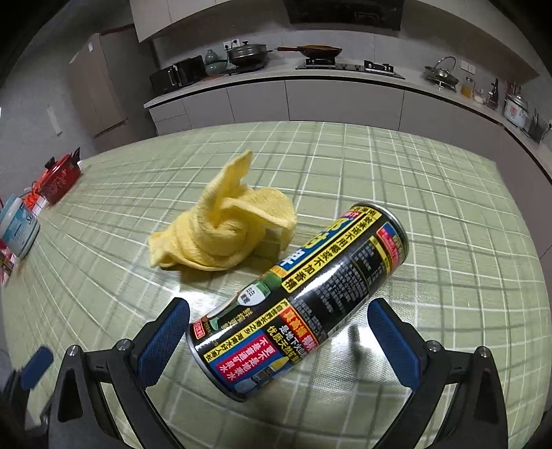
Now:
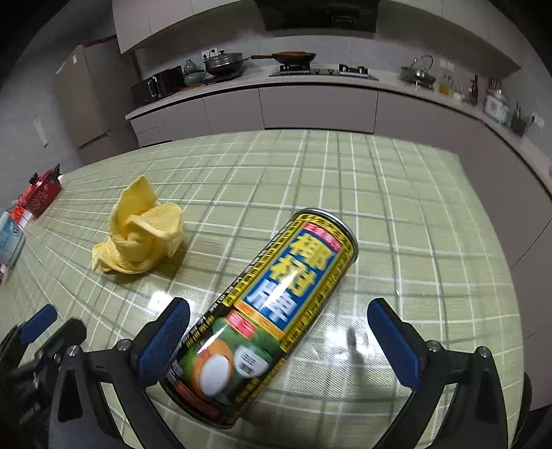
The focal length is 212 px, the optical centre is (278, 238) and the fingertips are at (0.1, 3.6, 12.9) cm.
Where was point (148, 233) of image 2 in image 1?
[262, 221]
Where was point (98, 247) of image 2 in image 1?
[155, 237]
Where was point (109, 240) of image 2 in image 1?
[176, 229]
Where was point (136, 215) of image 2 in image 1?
[235, 198]
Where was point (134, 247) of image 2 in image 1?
[232, 238]
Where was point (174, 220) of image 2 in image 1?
[282, 207]
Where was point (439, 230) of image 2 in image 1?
[482, 229]
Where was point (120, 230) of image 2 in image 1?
[212, 216]
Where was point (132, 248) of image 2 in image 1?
[230, 239]
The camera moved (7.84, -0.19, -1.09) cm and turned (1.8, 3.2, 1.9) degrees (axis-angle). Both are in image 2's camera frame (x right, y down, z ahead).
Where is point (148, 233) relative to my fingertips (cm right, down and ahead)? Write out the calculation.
Same point in image 1: (262, 221)
Lens distortion: too large to triangulate
Estimated depth: about 14.5 cm
Right of the camera: about -10.2 cm
Down from the camera: about -0.3 cm
From the fingertips = (right, down, depth) - fingertips = (-10.2, -0.3, 14.5) - (0.1, 3.6, 12.9) = (-10.3, -3.9, 1.6) cm
Would closing now pinch that exact spot? no
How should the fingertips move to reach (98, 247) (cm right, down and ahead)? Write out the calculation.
Same point in image 1: (155, 237)
Lens distortion: too large to triangulate
Estimated depth: about 16.0 cm
Right of the camera: about -18.6 cm
Down from the camera: about 0.9 cm
From the fingertips = (right, down, depth) - fingertips = (-18.6, 0.9, 16.0) - (0.1, 3.6, 12.9) = (-18.7, -2.7, 3.1) cm
Would closing now pinch that exact spot? no
